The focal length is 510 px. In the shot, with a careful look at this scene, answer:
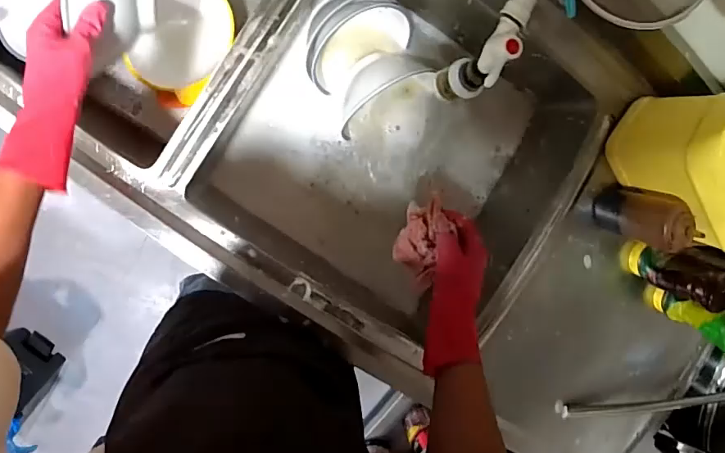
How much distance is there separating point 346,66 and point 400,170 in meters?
0.211

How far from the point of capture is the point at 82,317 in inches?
55.32

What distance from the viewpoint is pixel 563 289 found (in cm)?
74.8

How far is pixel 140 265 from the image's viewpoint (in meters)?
1.348

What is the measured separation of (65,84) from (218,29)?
44.2 cm

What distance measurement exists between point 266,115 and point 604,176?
57.8 centimetres

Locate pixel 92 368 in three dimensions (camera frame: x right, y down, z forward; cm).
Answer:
(-85.1, 50.5, 145.4)

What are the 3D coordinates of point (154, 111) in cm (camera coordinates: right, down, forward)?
(-38.7, -21.3, 86.6)

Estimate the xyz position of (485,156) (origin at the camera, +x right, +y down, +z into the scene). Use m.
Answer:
(0.237, -0.124, 0.937)

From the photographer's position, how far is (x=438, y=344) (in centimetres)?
59.5

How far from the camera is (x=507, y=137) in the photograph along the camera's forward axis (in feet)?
3.085

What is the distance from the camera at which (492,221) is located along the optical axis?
2.762 feet

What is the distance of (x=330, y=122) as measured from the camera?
864 mm

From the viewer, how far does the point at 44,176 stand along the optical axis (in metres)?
0.370

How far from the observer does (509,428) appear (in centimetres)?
77.1
